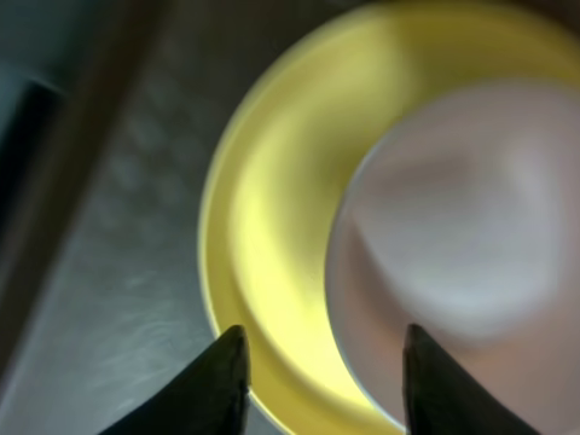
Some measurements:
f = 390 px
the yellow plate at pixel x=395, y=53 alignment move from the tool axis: 3.0 centimetres to the right and 6.5 centimetres up
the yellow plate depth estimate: 16.3 centimetres
